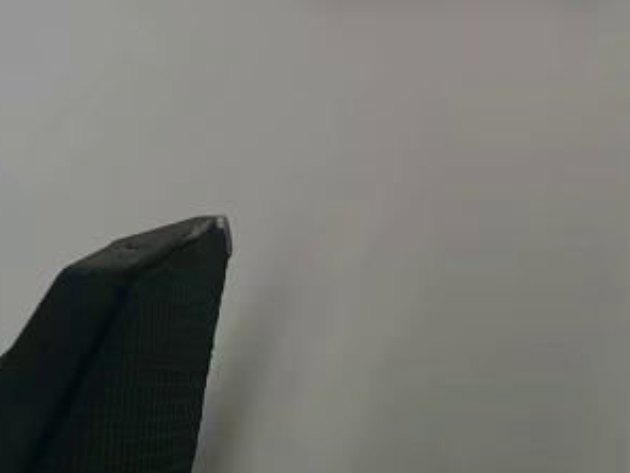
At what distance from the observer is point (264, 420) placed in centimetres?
14.7

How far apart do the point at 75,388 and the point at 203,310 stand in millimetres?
30

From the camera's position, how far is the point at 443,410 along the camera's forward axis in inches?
5.59

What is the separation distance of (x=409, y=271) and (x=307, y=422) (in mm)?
35

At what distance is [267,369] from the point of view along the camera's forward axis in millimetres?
154

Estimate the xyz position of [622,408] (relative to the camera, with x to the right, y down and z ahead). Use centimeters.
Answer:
(5.1, 2.9, 13.6)

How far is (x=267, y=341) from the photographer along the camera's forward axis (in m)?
0.158

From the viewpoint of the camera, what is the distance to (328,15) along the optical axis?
223mm

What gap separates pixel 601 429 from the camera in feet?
0.439

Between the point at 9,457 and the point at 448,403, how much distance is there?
0.296ft

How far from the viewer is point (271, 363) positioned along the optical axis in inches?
6.09

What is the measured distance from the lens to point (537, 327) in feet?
0.488

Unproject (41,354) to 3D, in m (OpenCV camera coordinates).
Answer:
(-0.022, 0.009, 0.073)

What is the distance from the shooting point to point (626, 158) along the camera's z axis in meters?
0.171

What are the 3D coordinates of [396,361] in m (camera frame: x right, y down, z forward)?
(0.015, 0.022, 0.150)
